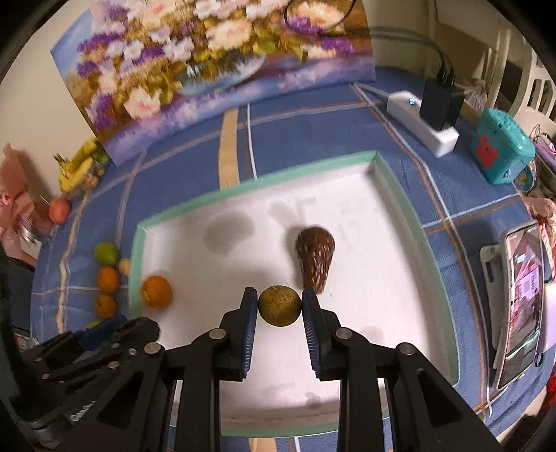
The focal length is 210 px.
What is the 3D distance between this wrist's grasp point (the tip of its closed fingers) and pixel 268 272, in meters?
0.067

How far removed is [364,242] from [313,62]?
1.050ft

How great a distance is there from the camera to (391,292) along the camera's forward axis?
0.161 meters

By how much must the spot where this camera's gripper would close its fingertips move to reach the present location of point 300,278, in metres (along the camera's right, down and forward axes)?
(0.020, -0.001, 0.057)

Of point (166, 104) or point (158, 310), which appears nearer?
point (158, 310)

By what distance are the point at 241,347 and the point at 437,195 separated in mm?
238

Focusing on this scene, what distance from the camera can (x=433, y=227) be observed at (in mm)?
174

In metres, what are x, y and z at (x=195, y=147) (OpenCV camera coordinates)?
(-0.131, -0.146, 0.303)

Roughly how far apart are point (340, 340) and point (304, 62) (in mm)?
395

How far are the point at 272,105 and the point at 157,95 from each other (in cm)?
21.9

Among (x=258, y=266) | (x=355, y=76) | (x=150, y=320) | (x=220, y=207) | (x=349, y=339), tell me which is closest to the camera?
(x=349, y=339)

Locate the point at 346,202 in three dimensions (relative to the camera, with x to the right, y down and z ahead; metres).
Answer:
(0.070, -0.036, 0.206)

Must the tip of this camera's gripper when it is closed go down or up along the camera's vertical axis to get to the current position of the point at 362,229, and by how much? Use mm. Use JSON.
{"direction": "up", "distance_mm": 45}

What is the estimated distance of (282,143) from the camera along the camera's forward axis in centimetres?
25.7

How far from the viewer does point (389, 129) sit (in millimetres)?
237

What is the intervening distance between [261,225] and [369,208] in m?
0.111

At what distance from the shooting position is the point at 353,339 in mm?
71

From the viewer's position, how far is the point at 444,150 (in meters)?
0.197

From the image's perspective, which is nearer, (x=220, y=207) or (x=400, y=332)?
(x=400, y=332)

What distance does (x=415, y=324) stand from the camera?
0.474 feet

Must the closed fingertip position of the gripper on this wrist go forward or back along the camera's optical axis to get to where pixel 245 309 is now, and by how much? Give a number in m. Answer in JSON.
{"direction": "back", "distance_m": 0.034}

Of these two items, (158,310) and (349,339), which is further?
(158,310)

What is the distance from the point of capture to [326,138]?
0.248m

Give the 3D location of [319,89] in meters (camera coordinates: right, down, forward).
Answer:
(0.075, -0.266, 0.308)

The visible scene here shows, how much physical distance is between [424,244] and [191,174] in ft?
0.951

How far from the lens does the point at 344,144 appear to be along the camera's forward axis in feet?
0.779

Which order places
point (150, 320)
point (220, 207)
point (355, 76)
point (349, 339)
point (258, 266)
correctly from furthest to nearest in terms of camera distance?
point (355, 76) → point (220, 207) → point (258, 266) → point (150, 320) → point (349, 339)
